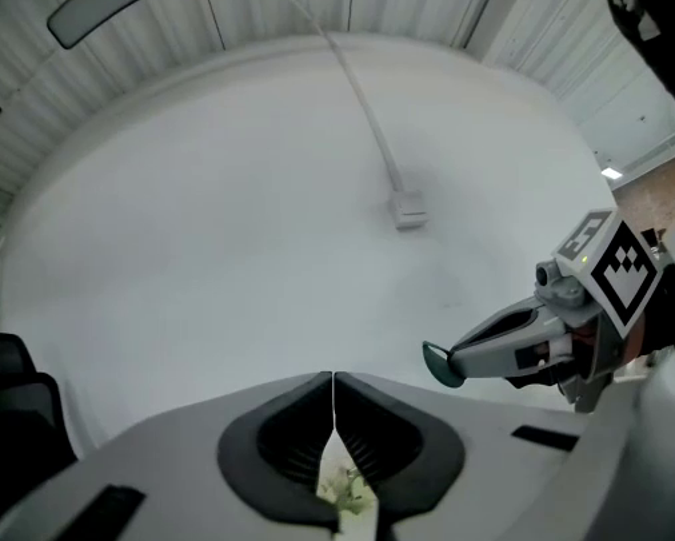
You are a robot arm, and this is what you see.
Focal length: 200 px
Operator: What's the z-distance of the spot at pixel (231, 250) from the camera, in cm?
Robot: 47.9 centimetres
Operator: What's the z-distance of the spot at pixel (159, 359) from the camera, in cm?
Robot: 41.2 centimetres
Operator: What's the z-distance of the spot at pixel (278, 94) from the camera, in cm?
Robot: 59.1 centimetres
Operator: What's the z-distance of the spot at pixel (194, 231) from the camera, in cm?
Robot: 48.2 centimetres
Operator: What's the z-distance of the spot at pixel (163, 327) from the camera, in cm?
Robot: 43.0 centimetres
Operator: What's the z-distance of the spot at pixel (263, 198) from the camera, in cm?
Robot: 50.9 centimetres
